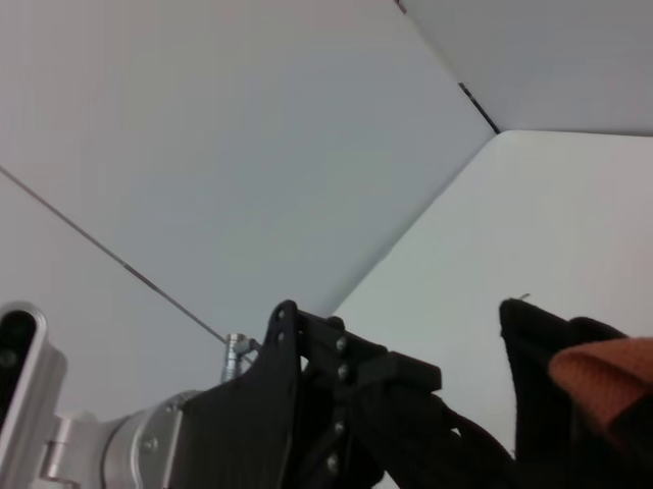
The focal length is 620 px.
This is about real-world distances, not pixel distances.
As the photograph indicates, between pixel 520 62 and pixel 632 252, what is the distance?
23.2 cm

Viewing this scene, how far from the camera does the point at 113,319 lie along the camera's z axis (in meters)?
0.623

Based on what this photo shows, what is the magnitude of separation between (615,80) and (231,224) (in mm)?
389

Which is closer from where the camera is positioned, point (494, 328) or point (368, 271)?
point (494, 328)

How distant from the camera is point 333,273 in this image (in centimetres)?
72.3

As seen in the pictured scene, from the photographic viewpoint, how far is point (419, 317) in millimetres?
604

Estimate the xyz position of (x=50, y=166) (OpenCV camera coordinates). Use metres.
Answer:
(-0.257, -0.072, 0.565)

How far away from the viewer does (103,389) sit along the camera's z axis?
0.638m

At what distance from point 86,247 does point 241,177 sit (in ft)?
0.543

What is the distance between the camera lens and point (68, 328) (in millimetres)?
606

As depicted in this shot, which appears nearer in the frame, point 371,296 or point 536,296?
point 536,296

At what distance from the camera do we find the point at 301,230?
69.1 centimetres

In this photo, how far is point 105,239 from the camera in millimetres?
601

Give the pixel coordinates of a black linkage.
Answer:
[336,409]

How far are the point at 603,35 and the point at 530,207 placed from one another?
170mm

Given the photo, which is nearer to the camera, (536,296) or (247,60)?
(536,296)

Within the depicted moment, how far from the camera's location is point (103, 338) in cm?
62.3

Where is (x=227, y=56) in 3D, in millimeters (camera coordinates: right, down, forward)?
(-105, -187, 610)
